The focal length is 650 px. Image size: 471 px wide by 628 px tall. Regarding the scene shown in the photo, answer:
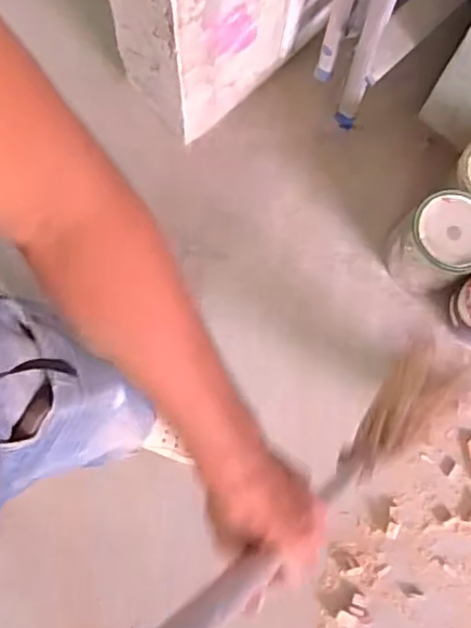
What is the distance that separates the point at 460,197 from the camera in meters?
1.208

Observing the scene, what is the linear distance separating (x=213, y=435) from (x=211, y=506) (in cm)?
7.8

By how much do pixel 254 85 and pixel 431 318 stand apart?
25.28 inches

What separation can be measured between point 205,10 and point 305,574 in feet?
3.341

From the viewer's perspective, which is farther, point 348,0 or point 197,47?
point 348,0

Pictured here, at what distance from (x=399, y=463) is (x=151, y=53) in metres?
0.917

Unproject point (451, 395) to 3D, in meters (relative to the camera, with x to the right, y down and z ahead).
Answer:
(0.439, 0.164, 1.319)

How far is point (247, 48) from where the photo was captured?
4.084 ft

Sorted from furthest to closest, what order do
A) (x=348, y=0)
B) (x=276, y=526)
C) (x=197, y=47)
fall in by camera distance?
1. (x=348, y=0)
2. (x=197, y=47)
3. (x=276, y=526)

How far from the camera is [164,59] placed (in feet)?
3.766

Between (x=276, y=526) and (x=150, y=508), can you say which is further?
(x=150, y=508)

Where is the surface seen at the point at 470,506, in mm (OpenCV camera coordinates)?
(463, 377, 1285)

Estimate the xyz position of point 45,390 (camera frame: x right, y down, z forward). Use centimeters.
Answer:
(-15.4, 6.2, 53.6)

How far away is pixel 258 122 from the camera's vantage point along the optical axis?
1.462 m

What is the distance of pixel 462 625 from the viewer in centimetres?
123.6

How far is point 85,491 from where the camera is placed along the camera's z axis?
1295 mm

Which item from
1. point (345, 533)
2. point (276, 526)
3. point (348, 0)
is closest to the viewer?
point (276, 526)

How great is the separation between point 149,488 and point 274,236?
0.582 m

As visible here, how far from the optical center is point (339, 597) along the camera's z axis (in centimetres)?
123.8

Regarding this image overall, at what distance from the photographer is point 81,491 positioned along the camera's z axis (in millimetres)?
1296

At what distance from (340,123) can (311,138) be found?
73 mm

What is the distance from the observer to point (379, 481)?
1289 mm

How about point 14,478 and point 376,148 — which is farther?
point 376,148
